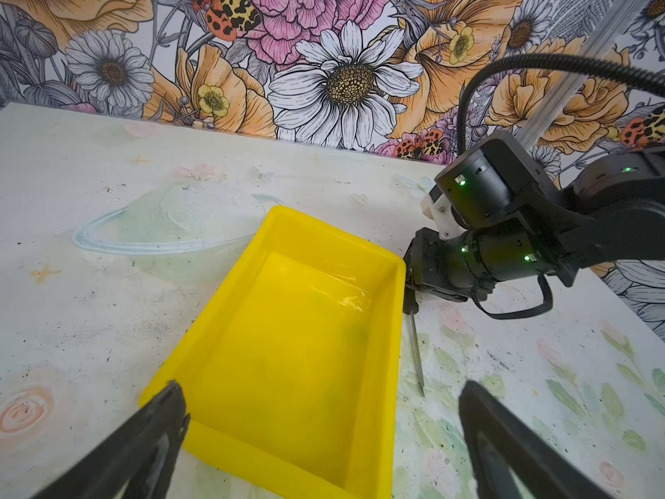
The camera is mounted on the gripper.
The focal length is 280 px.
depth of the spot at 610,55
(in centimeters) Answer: 64.8 cm
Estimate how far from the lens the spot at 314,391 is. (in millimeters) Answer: 291 mm
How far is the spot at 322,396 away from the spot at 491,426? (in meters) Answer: 0.235 m
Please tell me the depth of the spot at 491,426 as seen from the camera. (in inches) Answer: 3.2 in
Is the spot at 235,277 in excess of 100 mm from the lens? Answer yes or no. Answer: yes
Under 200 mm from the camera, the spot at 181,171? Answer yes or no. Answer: no
